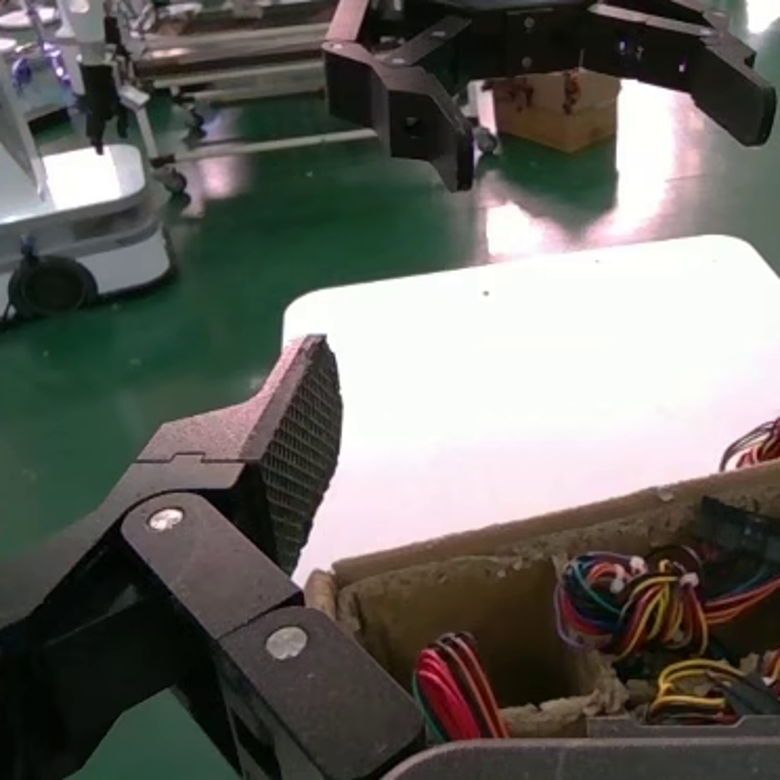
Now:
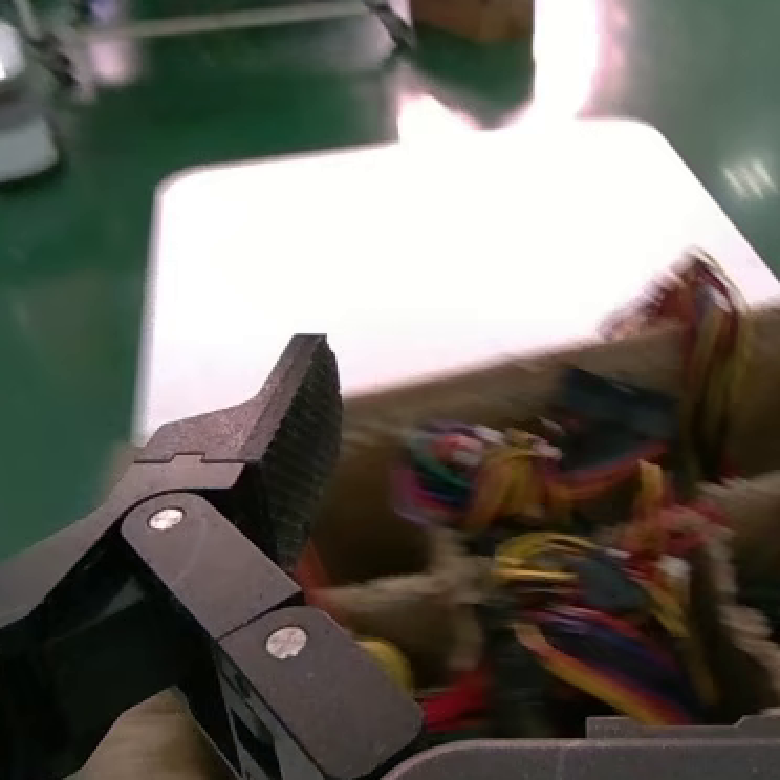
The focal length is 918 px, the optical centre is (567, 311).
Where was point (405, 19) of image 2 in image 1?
[491, 130]
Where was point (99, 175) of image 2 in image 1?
[206, 284]
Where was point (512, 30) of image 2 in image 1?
[596, 138]
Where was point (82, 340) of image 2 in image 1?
hidden
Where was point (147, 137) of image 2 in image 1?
[252, 247]
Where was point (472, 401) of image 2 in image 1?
[615, 528]
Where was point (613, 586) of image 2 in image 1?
[763, 712]
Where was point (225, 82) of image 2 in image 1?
[324, 193]
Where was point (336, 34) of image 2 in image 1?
hidden
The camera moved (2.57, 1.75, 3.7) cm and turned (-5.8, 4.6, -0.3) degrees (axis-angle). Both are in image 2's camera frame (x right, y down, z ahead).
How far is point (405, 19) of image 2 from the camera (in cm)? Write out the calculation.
Same point in image 1: (491, 130)
Lens distortion: small
Without the rotation = (491, 130) rotated by (5.8, -4.6, 0.3) degrees = (414, 28)
Parallax in x = 414 - 405 = 9 px, too small to triangulate
Depth by eye ≈ 290.6 cm
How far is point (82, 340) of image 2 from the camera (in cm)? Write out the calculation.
Same point in image 1: hidden, so can't triangulate
Depth by eye ≈ 169.9 cm
